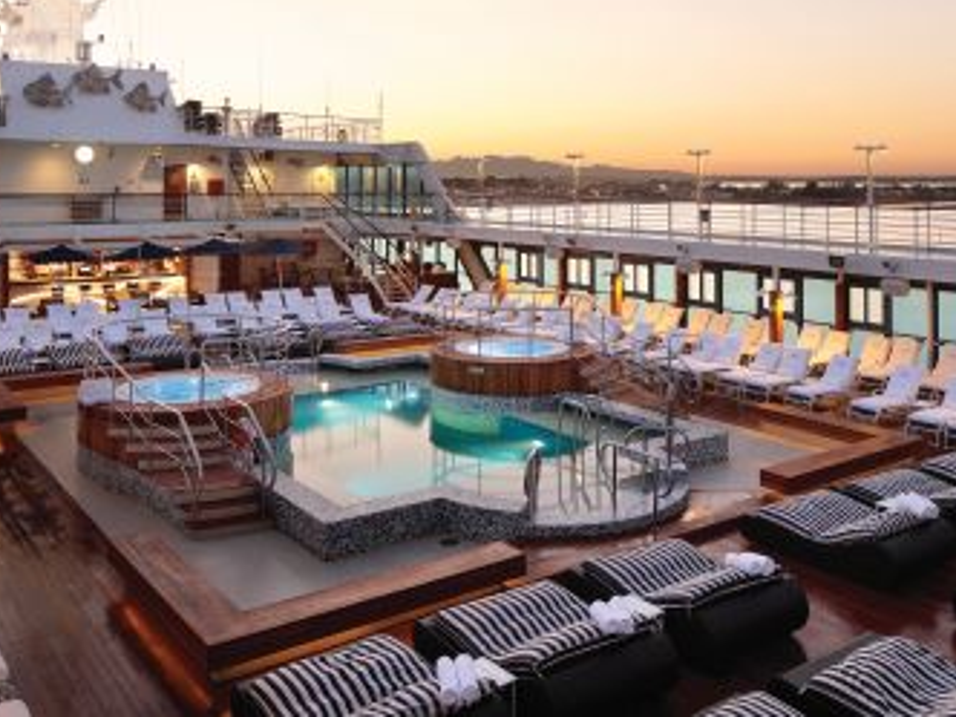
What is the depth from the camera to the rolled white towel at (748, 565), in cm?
535.4
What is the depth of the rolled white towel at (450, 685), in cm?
406.4
